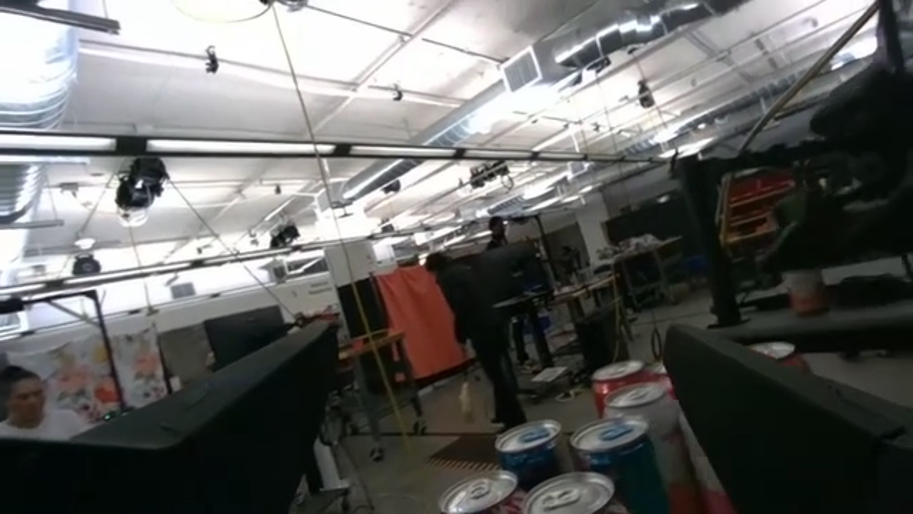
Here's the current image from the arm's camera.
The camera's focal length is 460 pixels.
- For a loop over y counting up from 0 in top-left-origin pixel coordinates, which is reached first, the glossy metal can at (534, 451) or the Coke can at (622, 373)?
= the Coke can
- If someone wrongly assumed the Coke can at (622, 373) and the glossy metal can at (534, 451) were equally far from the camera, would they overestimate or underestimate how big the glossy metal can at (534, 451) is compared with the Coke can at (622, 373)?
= overestimate
